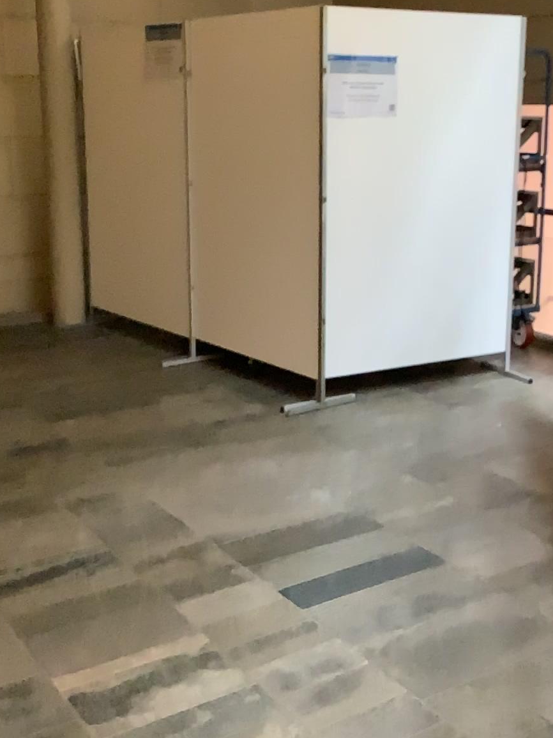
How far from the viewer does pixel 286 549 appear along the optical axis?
3.53 meters

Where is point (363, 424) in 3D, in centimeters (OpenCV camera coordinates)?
(41, 26, 481)

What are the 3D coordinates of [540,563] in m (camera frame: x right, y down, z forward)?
(0.88, 0.64, 3.42)

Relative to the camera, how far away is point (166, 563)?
343 centimetres

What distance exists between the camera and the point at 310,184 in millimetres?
4868

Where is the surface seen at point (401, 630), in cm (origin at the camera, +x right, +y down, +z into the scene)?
(36, 76, 301)

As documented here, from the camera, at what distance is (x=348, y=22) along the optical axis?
485cm

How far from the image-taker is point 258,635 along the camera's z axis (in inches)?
118

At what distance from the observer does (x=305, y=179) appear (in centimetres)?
491

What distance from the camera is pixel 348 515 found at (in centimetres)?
380

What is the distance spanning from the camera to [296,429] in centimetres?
472

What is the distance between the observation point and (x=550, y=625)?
302cm
